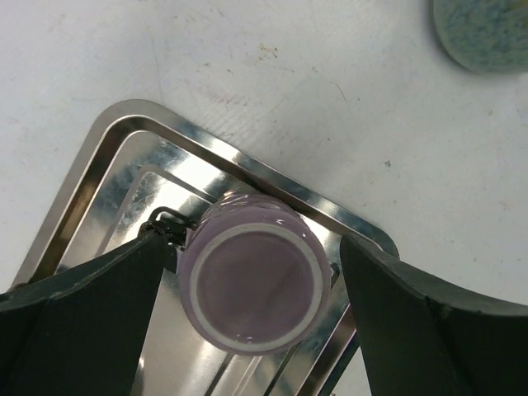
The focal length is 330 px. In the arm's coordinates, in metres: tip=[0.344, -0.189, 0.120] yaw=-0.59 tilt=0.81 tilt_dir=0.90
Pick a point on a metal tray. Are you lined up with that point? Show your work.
Metal tray: at (143, 160)
Going straight down, the gripper lands at: (250, 234)
Error right in the image ≈ -0.076 m
Error up in the image ≈ 0.040 m
Image right, in the arm's axes = (cos(yaw), sin(yaw)) = (cos(-0.59), sin(-0.59)) = (0.831, -0.556)
Image up, in the arm's axes = (-sin(yaw), cos(yaw)) = (0.556, 0.831)
Move = error right × image right + error up × image up = -0.076 × (0.831, -0.556) + 0.040 × (0.556, 0.831) = (-0.041, 0.075) m
Target = tip + move = (0.344, -0.189) + (-0.041, 0.075) = (0.303, -0.114) m
Length of the move = √((-0.041)² + 0.075²) = 0.085 m
Lined up (within 0.02 m)? 0.085 ≥ 0.02, so no
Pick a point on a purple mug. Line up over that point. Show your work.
Purple mug: at (253, 267)
Going straight down, the gripper lands at: (250, 234)
Error right in the image ≈ 0.002 m
Error up in the image ≈ -0.017 m
Image right, in the arm's axes = (cos(yaw), sin(yaw)) = (cos(-0.59), sin(-0.59)) = (0.831, -0.556)
Image up, in the arm's axes = (-sin(yaw), cos(yaw)) = (0.556, 0.831)
Move = error right × image right + error up × image up = 0.002 × (0.831, -0.556) + (-0.017) × (0.556, 0.831) = (-0.008, -0.015) m
Target = tip + move = (0.344, -0.189) + (-0.008, -0.015) = (0.336, -0.204) m
Length of the move = √((-0.008)² + (-0.015)²) = 0.017 m
Lined up before the move (within 0.02 m)? 0.017 < 0.02, so yes
